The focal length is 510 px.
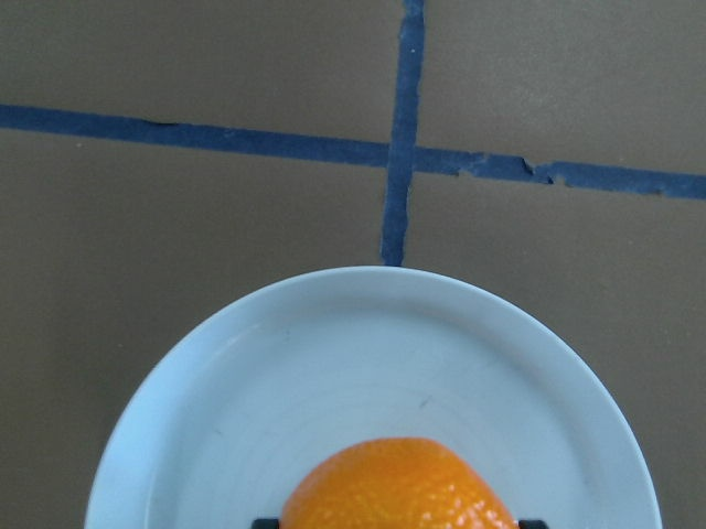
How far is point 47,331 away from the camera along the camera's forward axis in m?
0.195

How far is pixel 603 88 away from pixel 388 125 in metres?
0.086

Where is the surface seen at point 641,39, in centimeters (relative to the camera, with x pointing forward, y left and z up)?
(20.3, -11.5, 9.0)

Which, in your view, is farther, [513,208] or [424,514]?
[513,208]

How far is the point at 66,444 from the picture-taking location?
0.627ft

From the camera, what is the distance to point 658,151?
198mm

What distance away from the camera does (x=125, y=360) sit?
7.63 inches

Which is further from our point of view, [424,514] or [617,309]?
[617,309]

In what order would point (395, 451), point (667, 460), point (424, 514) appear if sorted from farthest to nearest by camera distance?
point (667, 460) → point (395, 451) → point (424, 514)

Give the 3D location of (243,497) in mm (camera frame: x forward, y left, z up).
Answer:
(185, 40, -85)

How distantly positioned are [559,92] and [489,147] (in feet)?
0.119

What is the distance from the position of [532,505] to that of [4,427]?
0.197 m

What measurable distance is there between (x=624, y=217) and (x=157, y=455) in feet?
0.641

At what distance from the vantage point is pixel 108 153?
20.2cm

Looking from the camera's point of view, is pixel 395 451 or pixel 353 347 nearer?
pixel 395 451

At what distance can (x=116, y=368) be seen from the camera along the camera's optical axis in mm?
194

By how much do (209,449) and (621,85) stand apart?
0.693 feet

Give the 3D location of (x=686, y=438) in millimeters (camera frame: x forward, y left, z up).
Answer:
(187, -122, -65)

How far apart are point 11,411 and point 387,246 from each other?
156mm

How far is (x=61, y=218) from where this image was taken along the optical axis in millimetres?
199

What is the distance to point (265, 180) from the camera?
200mm

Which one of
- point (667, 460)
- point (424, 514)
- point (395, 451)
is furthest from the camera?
point (667, 460)

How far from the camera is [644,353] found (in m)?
0.191
